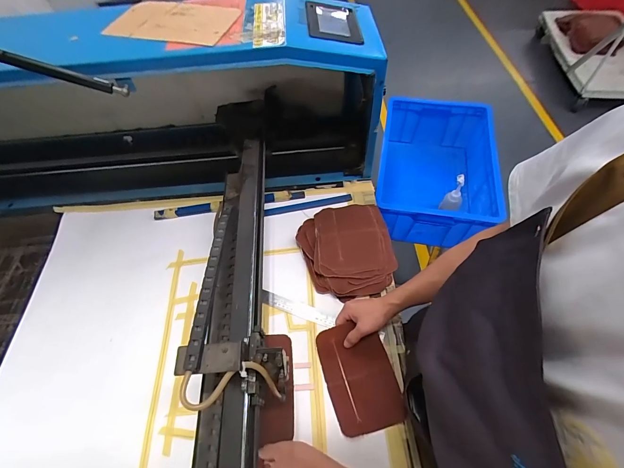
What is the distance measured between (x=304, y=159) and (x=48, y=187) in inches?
27.19

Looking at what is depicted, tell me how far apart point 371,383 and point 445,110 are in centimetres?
94.4

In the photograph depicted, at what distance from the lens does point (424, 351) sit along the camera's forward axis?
1.409 feet

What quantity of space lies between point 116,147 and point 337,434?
966 mm

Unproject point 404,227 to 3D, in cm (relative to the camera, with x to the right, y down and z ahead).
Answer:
(28.0, -2.1, 94.7)

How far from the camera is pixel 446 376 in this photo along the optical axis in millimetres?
367

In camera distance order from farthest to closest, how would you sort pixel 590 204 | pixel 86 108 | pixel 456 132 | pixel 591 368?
pixel 456 132, pixel 86 108, pixel 590 204, pixel 591 368

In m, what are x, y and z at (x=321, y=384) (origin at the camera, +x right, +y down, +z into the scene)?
(0.018, 0.290, 0.606)

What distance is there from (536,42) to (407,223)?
216.2 centimetres

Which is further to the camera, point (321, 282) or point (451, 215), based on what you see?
point (451, 215)

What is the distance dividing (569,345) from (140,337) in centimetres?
90.2

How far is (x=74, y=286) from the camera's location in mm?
813

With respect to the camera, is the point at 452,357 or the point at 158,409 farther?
the point at 158,409

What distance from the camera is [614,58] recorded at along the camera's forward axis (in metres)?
1.712

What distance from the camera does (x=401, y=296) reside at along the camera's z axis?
1.906 ft

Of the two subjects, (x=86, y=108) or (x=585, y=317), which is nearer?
(x=585, y=317)

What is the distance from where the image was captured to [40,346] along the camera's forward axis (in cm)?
76.9

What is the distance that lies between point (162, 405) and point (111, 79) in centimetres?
62.2

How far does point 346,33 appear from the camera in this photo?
0.613 m

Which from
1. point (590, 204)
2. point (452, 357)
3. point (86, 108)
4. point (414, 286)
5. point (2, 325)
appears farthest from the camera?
point (86, 108)

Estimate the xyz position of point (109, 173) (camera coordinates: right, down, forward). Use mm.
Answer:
(-527, -158, 816)

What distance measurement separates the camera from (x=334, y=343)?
2.078 feet

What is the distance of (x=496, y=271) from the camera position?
1.042ft
